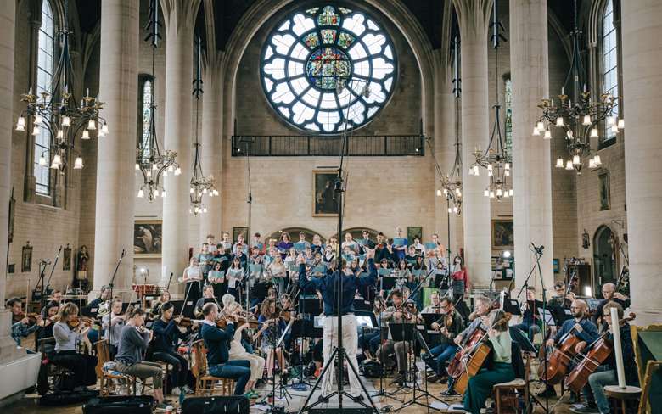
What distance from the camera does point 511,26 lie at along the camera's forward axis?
1338 centimetres

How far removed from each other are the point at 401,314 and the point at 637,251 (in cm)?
346

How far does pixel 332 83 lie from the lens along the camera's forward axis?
2612cm

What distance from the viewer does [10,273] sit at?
16.8 metres

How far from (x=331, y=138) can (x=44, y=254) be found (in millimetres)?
11893

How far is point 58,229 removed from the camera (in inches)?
810

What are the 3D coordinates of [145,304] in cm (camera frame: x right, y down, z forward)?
(-446, 236, 1437)

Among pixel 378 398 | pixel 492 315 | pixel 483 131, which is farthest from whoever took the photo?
pixel 483 131

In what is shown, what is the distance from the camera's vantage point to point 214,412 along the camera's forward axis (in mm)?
6238

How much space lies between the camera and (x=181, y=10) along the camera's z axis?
18094mm

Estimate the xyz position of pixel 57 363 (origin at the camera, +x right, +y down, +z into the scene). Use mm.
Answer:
(-3617, 2069, 7887)

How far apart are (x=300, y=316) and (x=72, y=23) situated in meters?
16.7

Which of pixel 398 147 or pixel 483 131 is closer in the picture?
pixel 483 131

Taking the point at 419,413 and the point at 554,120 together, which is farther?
the point at 554,120

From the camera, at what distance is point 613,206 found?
62.0 feet

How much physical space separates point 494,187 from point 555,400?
12083mm

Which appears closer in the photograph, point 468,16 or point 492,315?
point 492,315

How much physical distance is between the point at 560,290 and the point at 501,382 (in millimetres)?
6102

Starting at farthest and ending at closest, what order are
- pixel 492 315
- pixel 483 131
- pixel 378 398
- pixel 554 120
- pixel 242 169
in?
pixel 242 169 → pixel 483 131 → pixel 554 120 → pixel 378 398 → pixel 492 315

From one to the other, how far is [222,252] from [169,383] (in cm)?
622

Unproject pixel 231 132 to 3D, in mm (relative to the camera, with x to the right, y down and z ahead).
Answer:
(-4073, -3033, 24375)

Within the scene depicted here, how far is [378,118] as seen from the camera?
25312mm

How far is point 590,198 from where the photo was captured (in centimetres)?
2086
